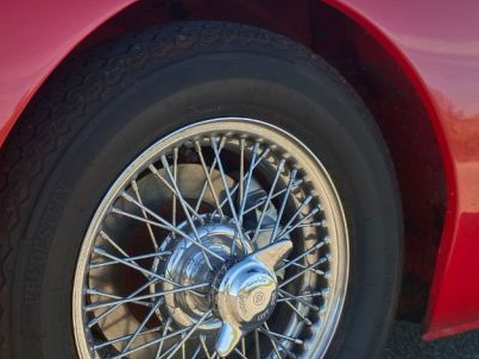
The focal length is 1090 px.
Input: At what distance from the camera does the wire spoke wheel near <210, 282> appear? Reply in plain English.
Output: Roughly 4.2 feet.
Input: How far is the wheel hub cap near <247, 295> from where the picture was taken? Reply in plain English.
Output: Close to 4.2 feet.
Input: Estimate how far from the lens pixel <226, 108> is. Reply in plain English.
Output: About 4.0 feet.
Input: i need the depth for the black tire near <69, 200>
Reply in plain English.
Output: 3.8 feet, roughly.
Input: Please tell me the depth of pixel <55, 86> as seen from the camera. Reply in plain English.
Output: Close to 3.9 feet.
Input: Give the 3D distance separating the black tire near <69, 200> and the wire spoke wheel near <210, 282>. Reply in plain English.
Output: I get 0.8 feet.
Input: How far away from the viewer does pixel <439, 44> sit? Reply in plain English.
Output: 4.3 feet, roughly.
